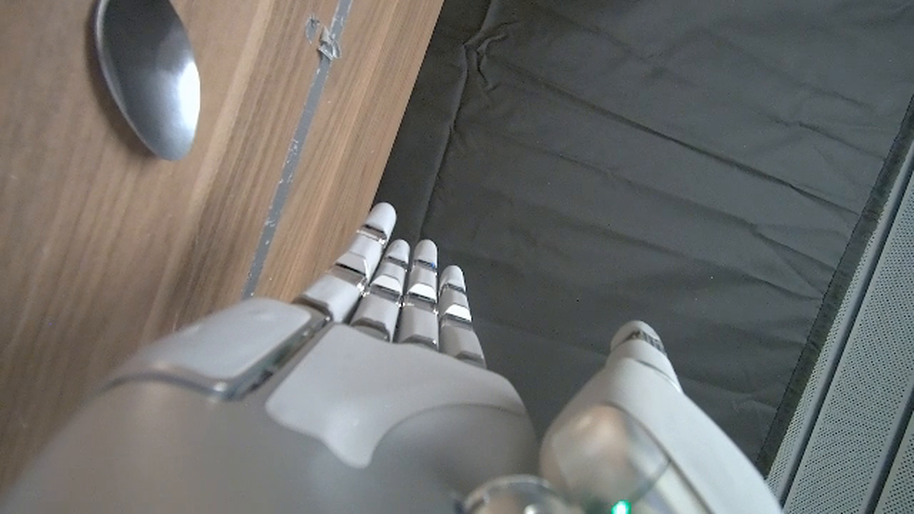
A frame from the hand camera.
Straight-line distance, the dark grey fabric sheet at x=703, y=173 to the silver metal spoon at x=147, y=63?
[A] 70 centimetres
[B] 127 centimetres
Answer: A
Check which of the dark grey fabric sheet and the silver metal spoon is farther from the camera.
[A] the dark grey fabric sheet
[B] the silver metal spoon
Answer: A
